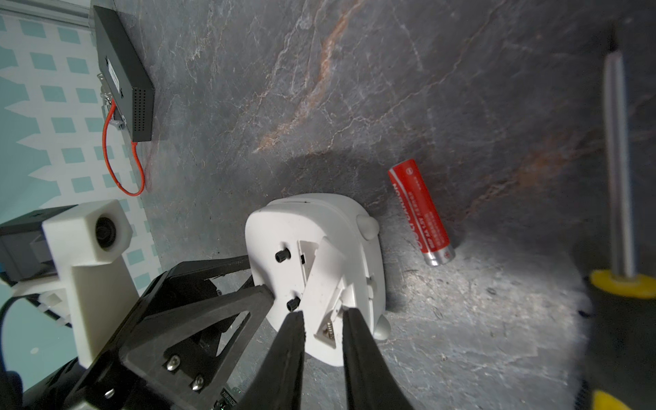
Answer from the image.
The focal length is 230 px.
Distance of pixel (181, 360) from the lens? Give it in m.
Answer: Around 0.144 m.
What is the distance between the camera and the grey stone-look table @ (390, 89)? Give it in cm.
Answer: Around 11.5 cm.
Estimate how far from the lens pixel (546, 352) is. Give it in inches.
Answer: Around 3.8 in.
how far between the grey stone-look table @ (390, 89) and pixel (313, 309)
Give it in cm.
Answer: Around 11.6 cm.
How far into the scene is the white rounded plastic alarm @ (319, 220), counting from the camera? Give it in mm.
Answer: Around 121 mm.
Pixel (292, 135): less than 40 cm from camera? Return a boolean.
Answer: True
